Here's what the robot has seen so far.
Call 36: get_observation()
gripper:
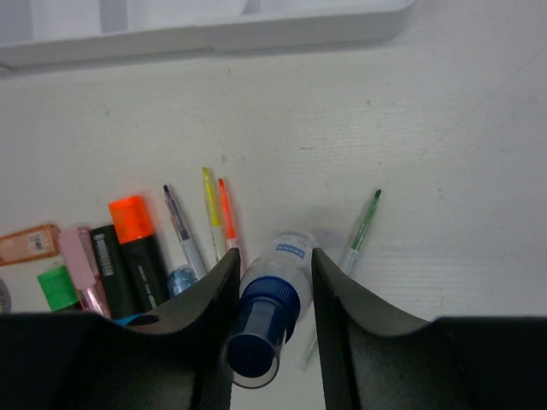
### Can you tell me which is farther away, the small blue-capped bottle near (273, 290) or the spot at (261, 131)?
The spot at (261, 131)

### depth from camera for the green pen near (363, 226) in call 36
24.0 cm

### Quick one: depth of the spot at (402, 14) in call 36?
19.3 cm

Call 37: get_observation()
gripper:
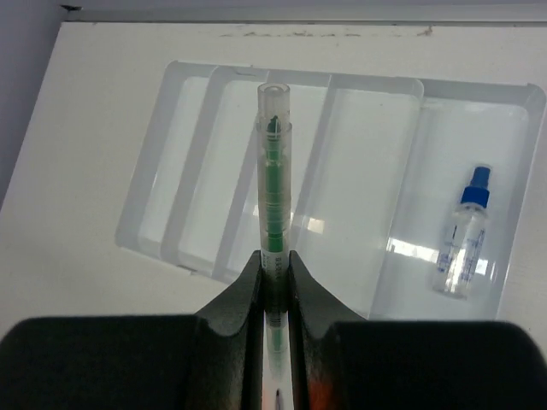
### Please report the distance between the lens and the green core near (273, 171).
9.3 cm

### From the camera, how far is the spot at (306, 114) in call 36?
24.0 cm

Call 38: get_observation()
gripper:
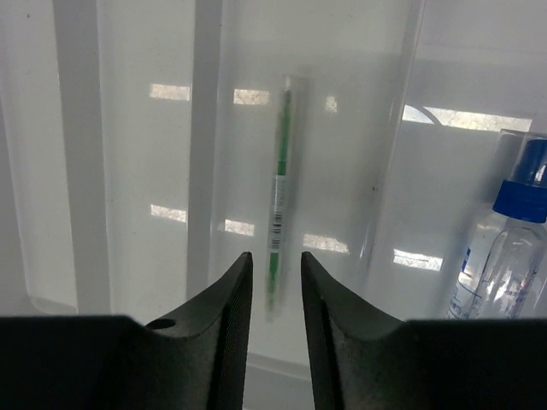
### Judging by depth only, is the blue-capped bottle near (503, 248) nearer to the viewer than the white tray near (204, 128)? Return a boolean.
True

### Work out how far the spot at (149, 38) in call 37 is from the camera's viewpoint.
53.4 cm

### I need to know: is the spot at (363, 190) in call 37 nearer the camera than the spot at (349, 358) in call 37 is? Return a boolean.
False

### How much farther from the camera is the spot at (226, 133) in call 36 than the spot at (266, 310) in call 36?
14.3 cm

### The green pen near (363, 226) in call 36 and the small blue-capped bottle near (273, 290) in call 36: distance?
14.0 cm

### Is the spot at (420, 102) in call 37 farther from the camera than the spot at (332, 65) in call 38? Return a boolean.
True

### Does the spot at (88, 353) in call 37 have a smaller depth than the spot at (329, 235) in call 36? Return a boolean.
True

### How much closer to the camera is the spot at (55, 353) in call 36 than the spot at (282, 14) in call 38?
14.1 cm

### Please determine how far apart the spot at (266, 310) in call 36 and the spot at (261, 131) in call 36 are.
16.5 cm

